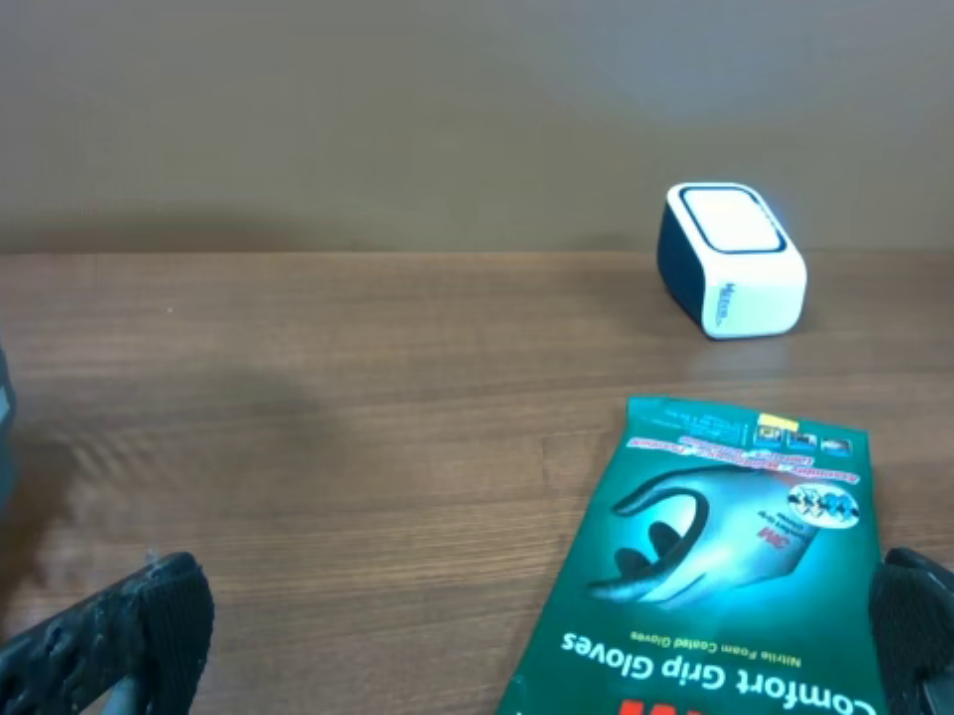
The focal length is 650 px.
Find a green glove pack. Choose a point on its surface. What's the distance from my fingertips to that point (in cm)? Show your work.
Where the fingertips would meet: pixel (539, 587), depth ≈ 9.5 cm
Green glove pack: pixel (704, 622), depth ≈ 25.6 cm
Ahead = object depth - fingertip depth = 25.6 - 9.5 = 16.1 cm
Right of the fingertips ≈ 6.4 cm
Down from the fingertips ≈ 7.1 cm
Total distance = √(ahead² + right² + down²) = √(16.1² + 6.4² + 7.1²) = 18.7 cm
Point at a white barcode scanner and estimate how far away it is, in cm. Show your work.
Position in the image: (730, 261)
Opposite edges: (658, 261), (803, 261)
Span in the image = 803 - 658 = 145 px
Real span ≈ 11.4 cm
Depth = focal length × real span / span in the image = 650 × 11.4 / 145 = 51.1 cm
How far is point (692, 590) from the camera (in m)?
0.270
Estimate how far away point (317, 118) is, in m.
0.526
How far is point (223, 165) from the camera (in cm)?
53.3
